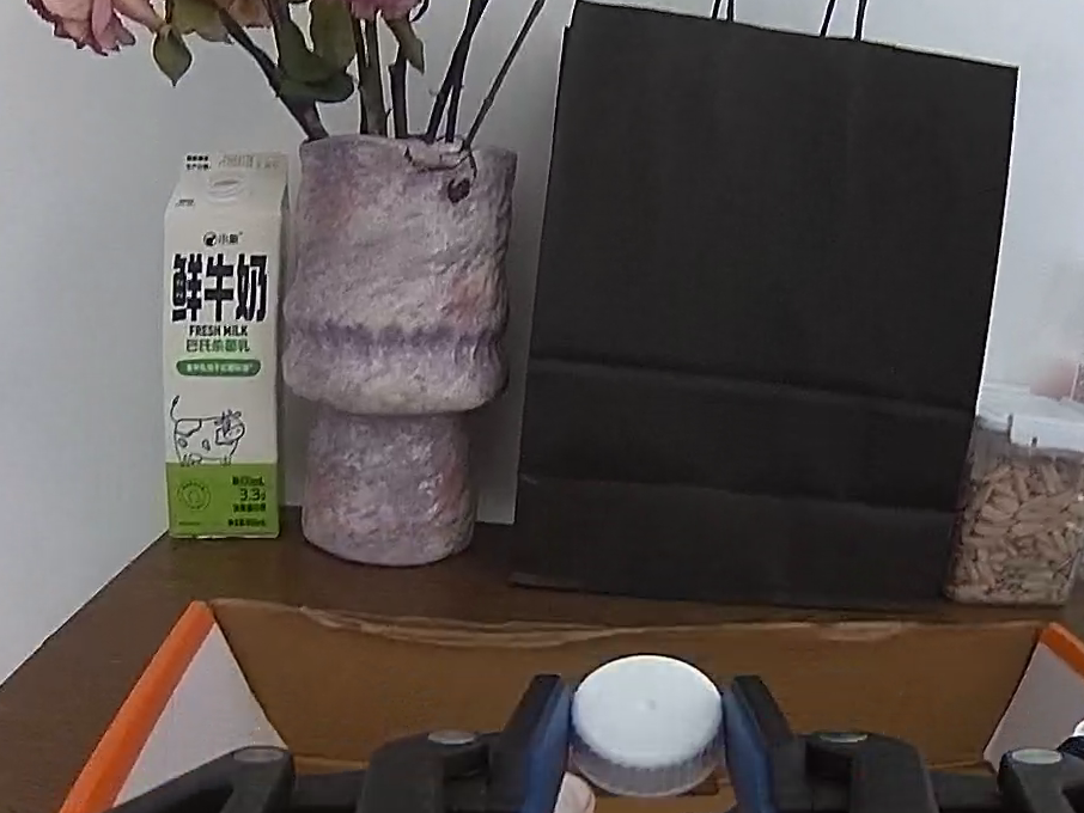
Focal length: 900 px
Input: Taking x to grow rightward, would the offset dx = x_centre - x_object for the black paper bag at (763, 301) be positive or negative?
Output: negative
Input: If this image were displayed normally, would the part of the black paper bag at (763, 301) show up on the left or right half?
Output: right
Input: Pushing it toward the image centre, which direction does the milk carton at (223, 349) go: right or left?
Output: right
